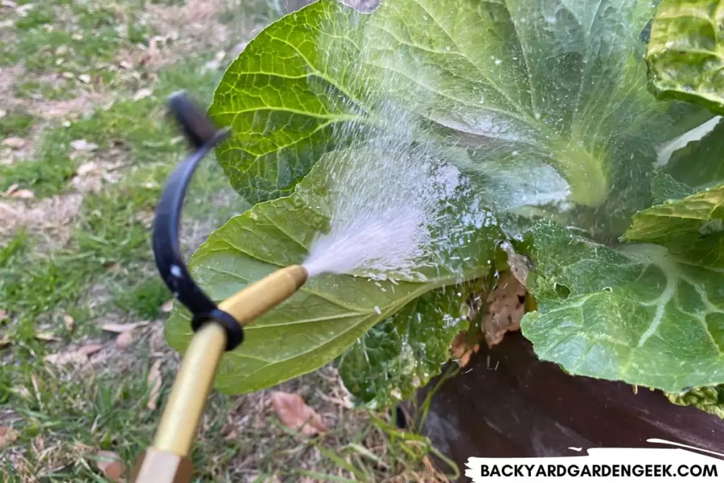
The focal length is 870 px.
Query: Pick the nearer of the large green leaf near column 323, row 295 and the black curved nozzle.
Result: The black curved nozzle
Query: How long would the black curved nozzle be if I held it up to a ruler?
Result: 90 millimeters
